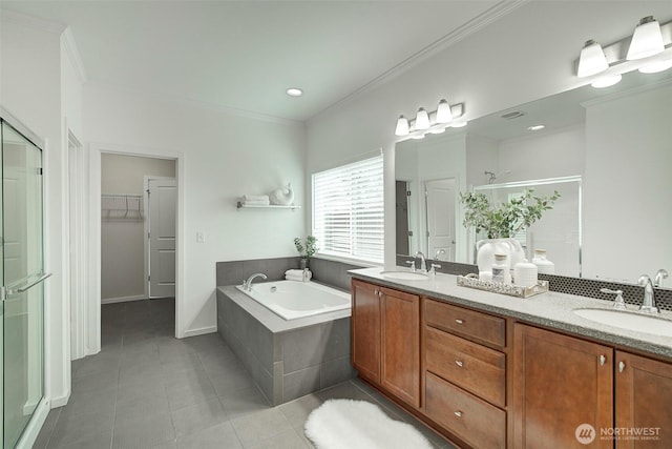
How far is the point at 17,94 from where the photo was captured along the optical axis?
6.94 ft

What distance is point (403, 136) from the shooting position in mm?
2771

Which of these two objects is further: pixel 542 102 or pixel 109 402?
pixel 109 402

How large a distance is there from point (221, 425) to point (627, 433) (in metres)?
2.03

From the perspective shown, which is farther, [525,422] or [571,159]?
[571,159]

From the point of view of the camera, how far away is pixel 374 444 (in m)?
1.80

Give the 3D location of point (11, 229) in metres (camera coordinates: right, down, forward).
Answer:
(-1.75, 0.03, 1.72)

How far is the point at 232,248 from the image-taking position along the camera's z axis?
3.85 m

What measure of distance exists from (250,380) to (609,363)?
2325 millimetres

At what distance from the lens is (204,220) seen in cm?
367

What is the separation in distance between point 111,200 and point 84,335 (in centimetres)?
262

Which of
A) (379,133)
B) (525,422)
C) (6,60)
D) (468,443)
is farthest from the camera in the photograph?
(379,133)

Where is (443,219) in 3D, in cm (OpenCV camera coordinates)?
(82, -4, 243)

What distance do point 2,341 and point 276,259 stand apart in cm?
268

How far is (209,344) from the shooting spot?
3340mm

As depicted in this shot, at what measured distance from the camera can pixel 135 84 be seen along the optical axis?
313 centimetres

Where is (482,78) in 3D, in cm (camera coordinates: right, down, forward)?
(100, -99, 217)

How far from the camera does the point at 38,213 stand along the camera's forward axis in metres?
2.10

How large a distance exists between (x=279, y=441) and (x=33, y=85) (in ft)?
9.24

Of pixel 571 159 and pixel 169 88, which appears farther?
pixel 169 88

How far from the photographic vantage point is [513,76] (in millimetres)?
1989

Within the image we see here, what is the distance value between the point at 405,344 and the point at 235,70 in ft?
8.76

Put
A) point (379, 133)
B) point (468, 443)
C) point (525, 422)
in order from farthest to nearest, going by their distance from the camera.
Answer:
1. point (379, 133)
2. point (468, 443)
3. point (525, 422)
